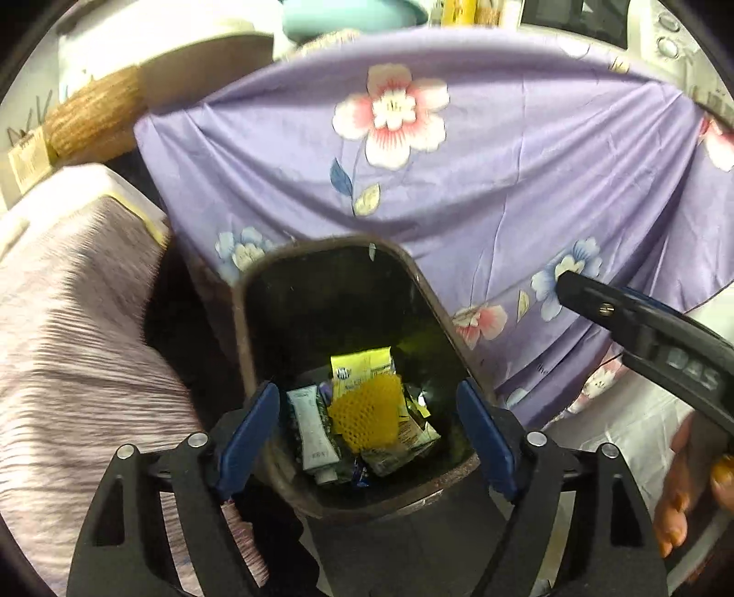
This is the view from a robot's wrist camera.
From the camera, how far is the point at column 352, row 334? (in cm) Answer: 46.7 centimetres
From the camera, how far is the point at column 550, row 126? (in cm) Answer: 24.5 centimetres
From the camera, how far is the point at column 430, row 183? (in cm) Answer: 34.9 centimetres
